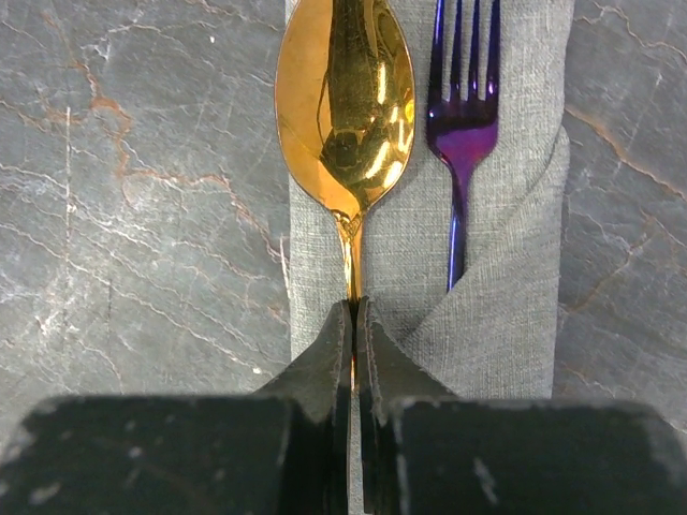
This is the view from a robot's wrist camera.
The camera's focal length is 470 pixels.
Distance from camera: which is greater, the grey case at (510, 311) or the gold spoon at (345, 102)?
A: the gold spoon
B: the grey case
B
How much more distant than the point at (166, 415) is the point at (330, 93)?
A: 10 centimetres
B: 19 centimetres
A
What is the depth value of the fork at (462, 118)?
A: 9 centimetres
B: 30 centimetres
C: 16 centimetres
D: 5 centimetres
C
